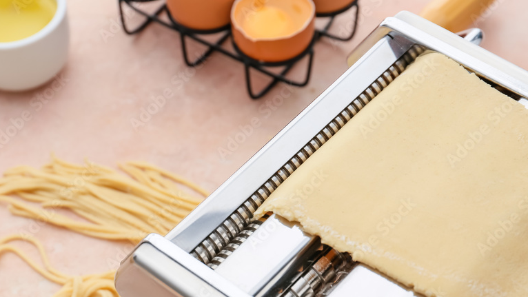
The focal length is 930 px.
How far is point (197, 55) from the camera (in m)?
0.606
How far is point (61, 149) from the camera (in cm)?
56.5
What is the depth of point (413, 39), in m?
0.410
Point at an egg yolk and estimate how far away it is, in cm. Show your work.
Pixel: (269, 23)
Edge pixels: (244, 22), (296, 24)
Size in the image = √((296 - 244)² + (24 - 22)²) = 52 px
Physical size ≈ 3.0 cm
Distance = focal length × physical size / size in the image = 930 × 3.0 / 52 = 53.7 cm
